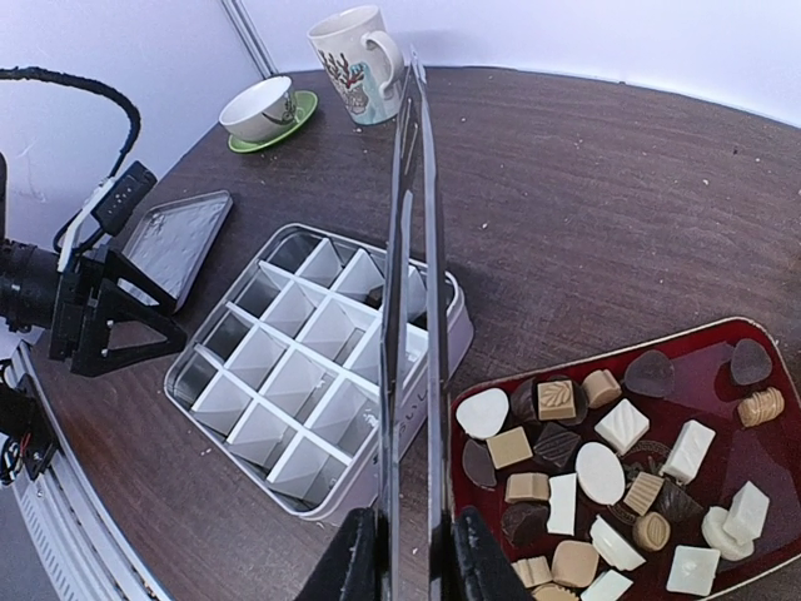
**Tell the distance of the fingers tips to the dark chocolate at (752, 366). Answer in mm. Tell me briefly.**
Looks like 256 millimetres.

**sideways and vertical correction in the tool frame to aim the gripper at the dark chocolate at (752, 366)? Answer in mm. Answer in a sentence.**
Go 225 millimetres to the right and 40 millimetres down.

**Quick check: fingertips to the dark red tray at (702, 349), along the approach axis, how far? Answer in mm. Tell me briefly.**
The dark red tray at (702, 349): 148 millimetres.

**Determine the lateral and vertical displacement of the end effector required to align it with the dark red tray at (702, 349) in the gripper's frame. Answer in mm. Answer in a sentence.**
The in-plane displacement from the gripper axis to the dark red tray at (702, 349) amounts to 203 millimetres to the right and 44 millimetres down.

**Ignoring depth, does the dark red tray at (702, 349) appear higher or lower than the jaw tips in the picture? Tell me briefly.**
The dark red tray at (702, 349) is higher in the picture.

